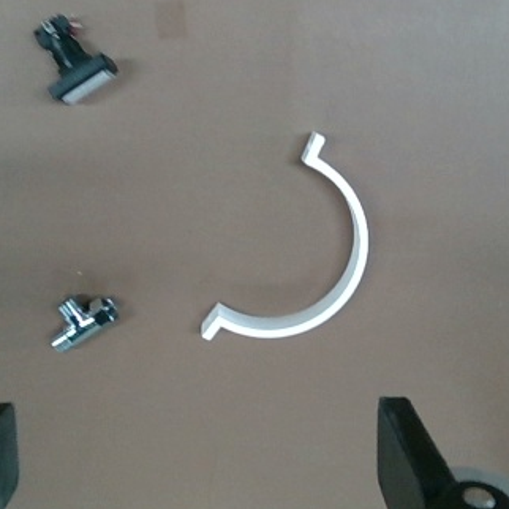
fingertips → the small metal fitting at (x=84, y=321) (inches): 14.4
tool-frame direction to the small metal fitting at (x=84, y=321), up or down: down
